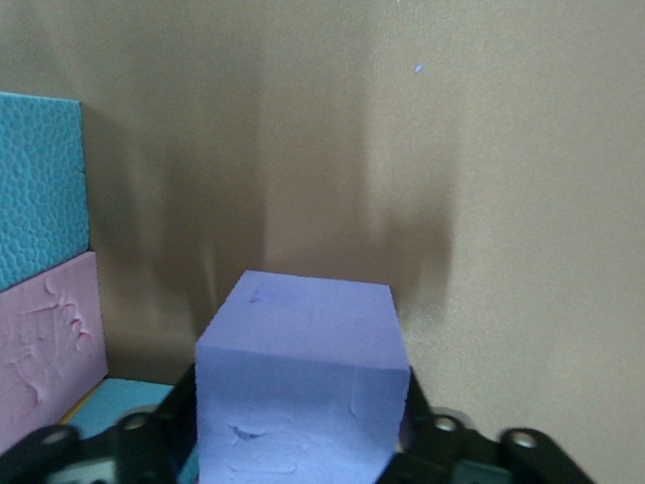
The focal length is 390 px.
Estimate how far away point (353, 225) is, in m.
0.15
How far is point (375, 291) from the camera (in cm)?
15.1
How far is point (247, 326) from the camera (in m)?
0.12
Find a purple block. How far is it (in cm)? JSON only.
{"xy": [303, 367], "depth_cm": 10.5}
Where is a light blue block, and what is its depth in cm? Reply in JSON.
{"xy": [43, 194], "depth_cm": 13.3}
